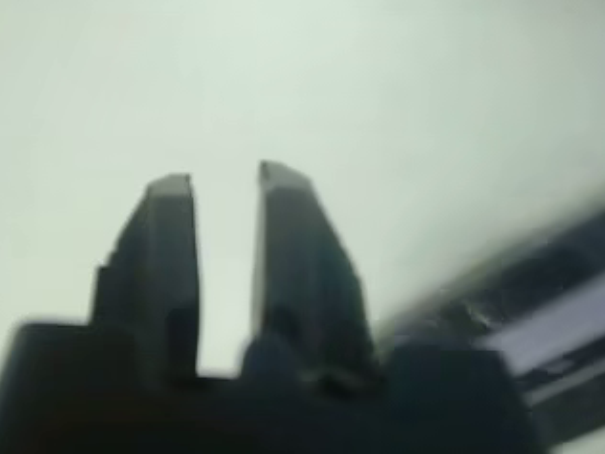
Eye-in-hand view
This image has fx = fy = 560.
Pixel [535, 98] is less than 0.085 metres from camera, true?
No.
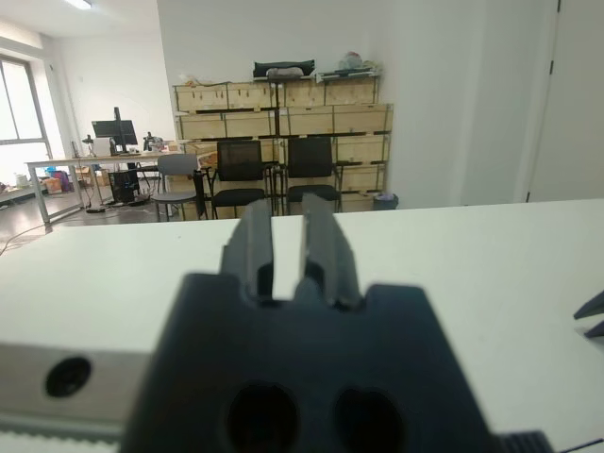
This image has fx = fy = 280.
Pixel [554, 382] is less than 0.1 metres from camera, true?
No.
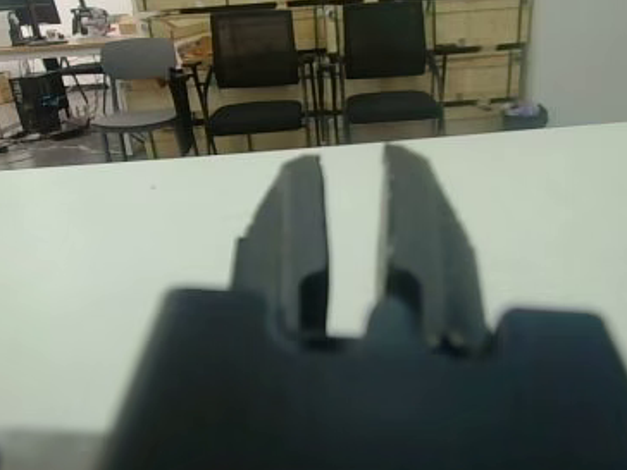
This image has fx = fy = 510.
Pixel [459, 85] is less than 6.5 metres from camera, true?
Yes.
